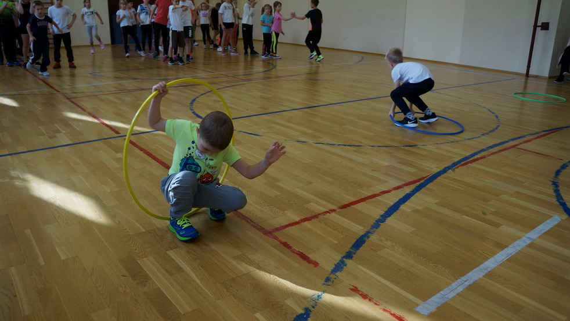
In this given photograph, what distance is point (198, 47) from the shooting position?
14578 millimetres

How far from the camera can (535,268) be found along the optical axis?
232 cm

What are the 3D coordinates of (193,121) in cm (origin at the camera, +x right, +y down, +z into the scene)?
(-105, -45, 505)

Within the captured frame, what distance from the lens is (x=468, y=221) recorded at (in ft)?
9.32

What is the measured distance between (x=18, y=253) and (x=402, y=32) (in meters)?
12.0

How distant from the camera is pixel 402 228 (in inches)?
108

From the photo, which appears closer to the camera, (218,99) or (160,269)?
(160,269)

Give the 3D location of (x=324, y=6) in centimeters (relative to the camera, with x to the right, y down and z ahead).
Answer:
(133, -522, 1495)

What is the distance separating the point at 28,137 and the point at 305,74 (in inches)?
225

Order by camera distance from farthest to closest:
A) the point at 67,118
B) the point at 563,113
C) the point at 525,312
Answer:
the point at 563,113 > the point at 67,118 > the point at 525,312

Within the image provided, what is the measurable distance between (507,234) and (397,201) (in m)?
0.72

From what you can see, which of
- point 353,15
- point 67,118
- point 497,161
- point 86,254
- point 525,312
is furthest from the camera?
point 353,15

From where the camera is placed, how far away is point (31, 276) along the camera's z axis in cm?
213

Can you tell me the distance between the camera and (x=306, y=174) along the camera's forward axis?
11.8ft

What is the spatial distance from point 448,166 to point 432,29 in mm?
8923

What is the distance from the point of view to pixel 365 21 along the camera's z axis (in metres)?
13.6

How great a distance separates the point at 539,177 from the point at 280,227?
2.34 metres

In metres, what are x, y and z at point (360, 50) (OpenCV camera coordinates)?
(2.39, -3.48, 14.02)

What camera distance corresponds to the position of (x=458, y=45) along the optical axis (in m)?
11.1

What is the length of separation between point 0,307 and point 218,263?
97 centimetres

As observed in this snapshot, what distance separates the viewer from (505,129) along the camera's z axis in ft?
16.6

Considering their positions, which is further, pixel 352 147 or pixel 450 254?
pixel 352 147

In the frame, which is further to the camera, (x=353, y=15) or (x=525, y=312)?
(x=353, y=15)
